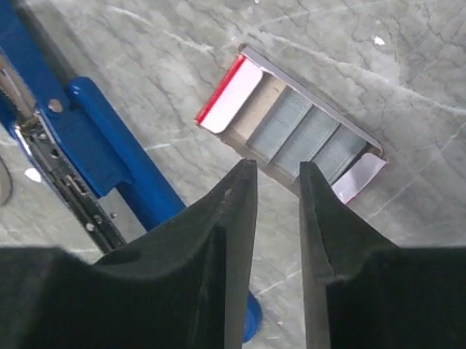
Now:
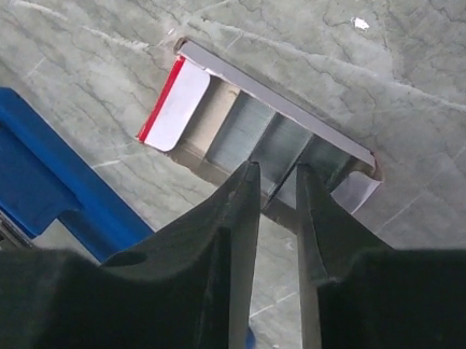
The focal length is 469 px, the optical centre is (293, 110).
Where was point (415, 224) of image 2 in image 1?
[409, 205]
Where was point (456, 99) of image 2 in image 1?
[445, 102]
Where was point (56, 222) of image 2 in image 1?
[114, 190]
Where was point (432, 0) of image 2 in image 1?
[431, 27]
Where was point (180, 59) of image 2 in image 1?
[242, 58]
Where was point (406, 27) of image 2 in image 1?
[411, 46]
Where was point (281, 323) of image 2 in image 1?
[288, 299]
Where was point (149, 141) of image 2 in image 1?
[204, 124]
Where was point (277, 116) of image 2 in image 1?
[312, 108]
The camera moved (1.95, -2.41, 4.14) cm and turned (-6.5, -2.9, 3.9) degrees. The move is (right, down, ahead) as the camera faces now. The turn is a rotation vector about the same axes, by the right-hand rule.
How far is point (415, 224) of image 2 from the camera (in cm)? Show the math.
In image 1: (409, 205)
Lens distortion: small
With the camera's turn undone = (409, 205) rotated by (6.5, 2.9, -3.9) degrees = (437, 143)
Parallax in y = 143 - 224 = -81 px
Pixels from centre = 143 - 110 = 33 px
Depth = (focal length · move down - pixels from centre · move ahead) / parallax = (469 · (-2.41) - 33 · 4.14) / (-81) = (-1130.29 - 136.62) / (-81) = -1266.91 / (-81) = 15.6 cm
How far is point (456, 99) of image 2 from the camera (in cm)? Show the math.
In image 1: (445, 102)
Lens distortion: small
With the camera's turn undone = (445, 102) rotated by (6.5, 2.9, -3.9) degrees = (471, 36)
Parallax in y = 36 - 99 = -63 px
Pixels from centre = 36 - 110 = -74 px
Depth = (focal length · move down - pixels from centre · move ahead) / parallax = (469 · (-2.41) - (-74) · 4.14) / (-63) = (-1130.29 - (-306.36)) / (-63) = -823.93 / (-63) = 13.1 cm
